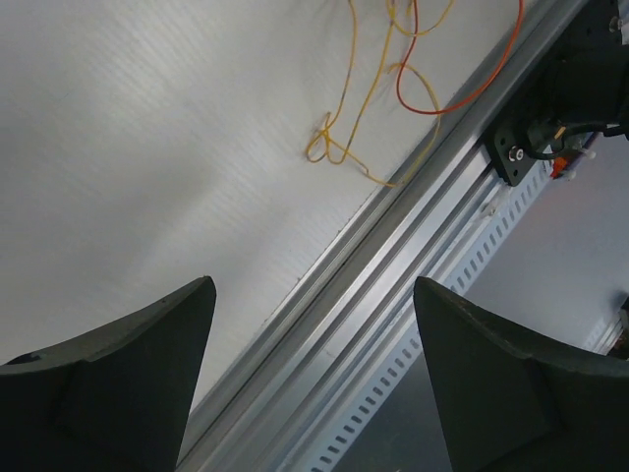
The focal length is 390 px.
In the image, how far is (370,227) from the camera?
296 millimetres

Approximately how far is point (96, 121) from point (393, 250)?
22.4 cm

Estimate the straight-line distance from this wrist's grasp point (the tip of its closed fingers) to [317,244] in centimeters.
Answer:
12.3

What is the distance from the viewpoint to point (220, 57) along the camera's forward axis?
0.201 m

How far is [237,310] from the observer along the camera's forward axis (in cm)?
25.2

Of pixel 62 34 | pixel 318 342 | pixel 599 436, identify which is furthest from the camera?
pixel 318 342

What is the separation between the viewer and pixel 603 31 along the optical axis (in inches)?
14.32

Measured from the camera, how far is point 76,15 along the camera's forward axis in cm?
16.5

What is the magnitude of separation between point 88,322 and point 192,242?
2.69 inches

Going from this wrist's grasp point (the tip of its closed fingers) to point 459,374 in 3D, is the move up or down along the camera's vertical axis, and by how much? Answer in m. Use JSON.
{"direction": "down", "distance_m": 0.018}

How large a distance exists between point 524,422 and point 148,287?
19.8 centimetres

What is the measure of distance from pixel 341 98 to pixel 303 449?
0.281 m

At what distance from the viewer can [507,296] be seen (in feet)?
1.406

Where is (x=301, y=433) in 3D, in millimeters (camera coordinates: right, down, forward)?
(-13, 158, 319)

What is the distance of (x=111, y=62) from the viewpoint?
177 mm

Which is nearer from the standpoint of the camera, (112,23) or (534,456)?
(534,456)

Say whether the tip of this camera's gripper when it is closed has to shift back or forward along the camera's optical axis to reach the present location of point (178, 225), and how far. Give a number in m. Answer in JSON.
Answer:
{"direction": "forward", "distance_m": 0.066}

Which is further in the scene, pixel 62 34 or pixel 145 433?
pixel 62 34

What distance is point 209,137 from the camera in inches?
8.29

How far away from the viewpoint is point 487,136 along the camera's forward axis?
32.7cm

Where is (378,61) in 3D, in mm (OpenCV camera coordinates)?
(41, -119, 254)

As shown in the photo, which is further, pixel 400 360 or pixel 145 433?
pixel 400 360

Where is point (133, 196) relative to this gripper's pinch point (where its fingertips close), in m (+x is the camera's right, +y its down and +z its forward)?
(-0.093, -0.041, 0.049)

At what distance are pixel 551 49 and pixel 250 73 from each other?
0.925 ft

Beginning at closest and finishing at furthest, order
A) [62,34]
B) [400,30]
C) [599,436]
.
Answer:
[599,436], [62,34], [400,30]

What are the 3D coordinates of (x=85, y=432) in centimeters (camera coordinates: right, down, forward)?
(-4.2, 3.4, 6.9)

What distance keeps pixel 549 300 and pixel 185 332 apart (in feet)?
1.650
